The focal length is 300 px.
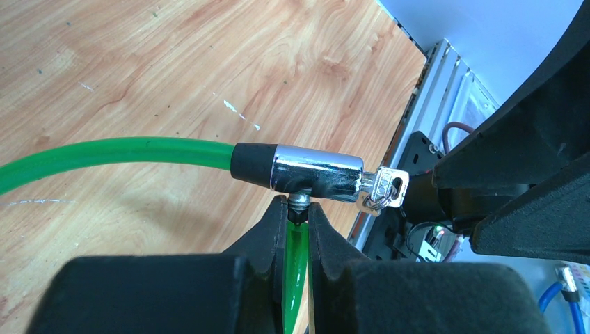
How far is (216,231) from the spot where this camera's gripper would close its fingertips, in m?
0.13

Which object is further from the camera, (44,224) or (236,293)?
(44,224)

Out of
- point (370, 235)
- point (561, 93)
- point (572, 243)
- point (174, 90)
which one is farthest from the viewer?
point (370, 235)

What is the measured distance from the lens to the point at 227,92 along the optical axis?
287mm

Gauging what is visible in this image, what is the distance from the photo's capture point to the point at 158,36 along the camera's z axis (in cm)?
26.5

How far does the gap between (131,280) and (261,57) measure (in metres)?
0.31

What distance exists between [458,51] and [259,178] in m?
0.53

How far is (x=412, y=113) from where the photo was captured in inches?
16.69

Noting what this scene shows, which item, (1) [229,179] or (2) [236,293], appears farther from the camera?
(1) [229,179]

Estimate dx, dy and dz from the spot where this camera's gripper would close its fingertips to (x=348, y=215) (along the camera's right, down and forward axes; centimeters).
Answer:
(5.4, 3.1, 18.0)

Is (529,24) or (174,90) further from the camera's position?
(529,24)

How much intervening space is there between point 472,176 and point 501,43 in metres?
0.46

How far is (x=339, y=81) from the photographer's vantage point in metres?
0.36

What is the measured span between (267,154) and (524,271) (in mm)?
549

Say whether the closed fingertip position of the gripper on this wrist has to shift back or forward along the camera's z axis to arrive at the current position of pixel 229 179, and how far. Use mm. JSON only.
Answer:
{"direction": "forward", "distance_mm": 121}

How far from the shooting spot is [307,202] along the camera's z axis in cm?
13.1

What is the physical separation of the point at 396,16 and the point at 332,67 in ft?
0.81

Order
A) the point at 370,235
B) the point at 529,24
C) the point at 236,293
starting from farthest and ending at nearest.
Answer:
the point at 529,24, the point at 370,235, the point at 236,293

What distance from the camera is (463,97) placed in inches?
19.47

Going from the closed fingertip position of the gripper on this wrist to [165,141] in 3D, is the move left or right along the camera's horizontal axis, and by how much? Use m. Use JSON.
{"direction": "left", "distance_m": 0.062}

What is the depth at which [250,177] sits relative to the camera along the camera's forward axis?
132 mm

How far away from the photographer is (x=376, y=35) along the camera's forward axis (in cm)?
41.8

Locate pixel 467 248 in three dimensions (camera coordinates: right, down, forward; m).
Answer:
(0.233, 0.110, 0.417)

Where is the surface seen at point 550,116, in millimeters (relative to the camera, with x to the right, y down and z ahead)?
(110, -23, 130)

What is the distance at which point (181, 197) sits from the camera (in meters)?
0.25

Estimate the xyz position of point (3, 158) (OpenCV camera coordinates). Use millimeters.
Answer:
(-196, -8, 197)

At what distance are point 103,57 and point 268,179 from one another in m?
0.20
